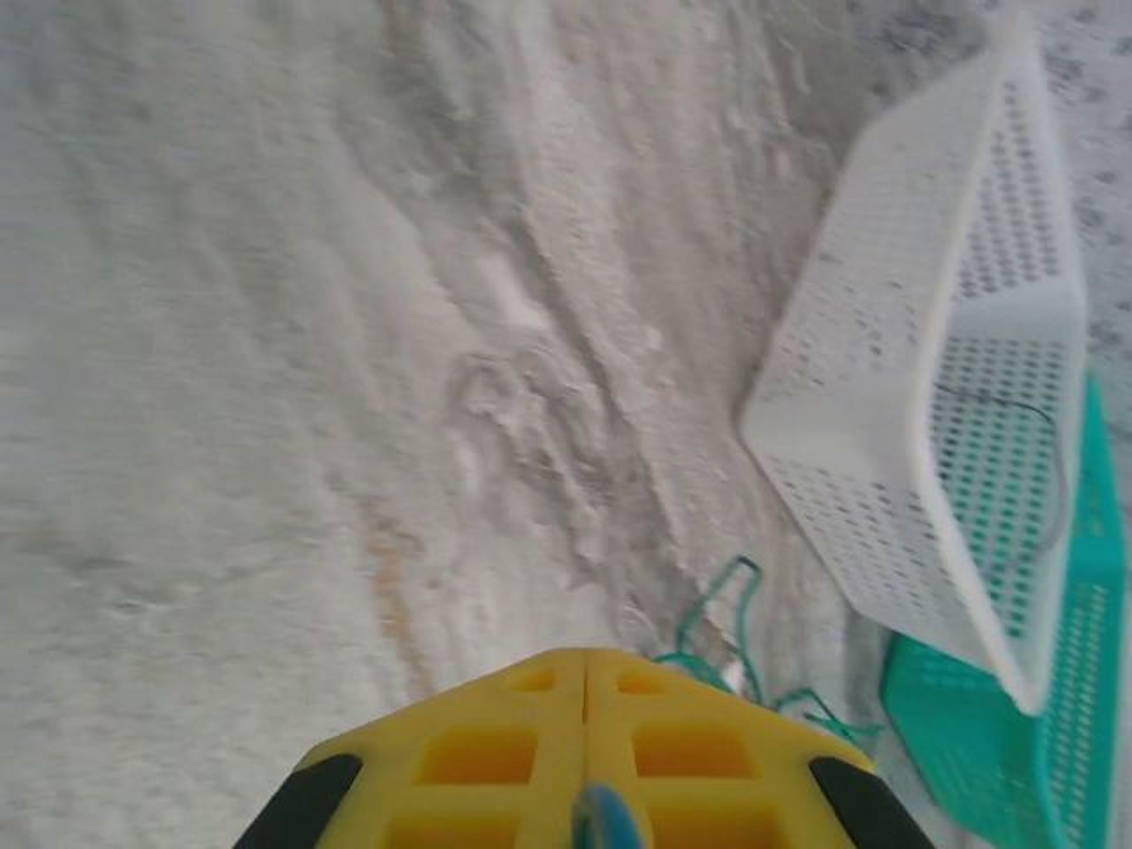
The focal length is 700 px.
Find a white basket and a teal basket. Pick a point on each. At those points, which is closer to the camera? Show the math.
White basket: pixel (929, 494), depth ≈ 26.2 cm
Teal basket: pixel (1028, 782), depth ≈ 39.5 cm
Depths: 26.2 < 39.5
Closer: white basket
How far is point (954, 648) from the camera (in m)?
0.38
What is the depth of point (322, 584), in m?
0.20
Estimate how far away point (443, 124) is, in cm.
23.3
